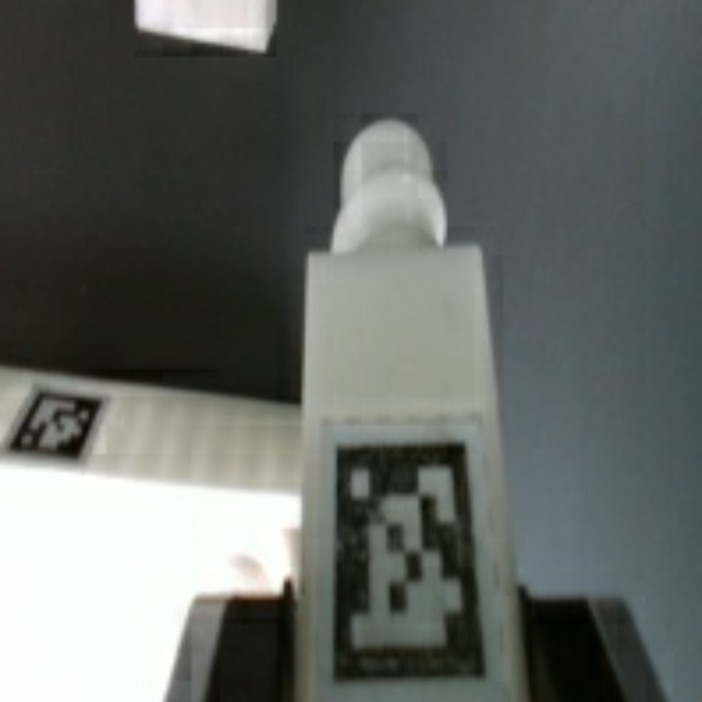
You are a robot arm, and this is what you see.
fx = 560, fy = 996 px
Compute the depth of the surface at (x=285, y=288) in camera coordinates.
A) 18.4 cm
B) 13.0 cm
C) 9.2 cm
A
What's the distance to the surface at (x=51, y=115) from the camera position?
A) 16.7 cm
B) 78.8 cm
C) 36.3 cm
A
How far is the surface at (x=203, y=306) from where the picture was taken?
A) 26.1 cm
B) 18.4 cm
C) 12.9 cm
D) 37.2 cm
B
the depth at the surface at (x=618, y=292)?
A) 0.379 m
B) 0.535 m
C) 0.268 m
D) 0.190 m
D
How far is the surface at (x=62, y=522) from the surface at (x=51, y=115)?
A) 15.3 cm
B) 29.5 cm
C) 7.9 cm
C
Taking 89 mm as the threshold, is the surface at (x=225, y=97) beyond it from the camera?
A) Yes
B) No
A
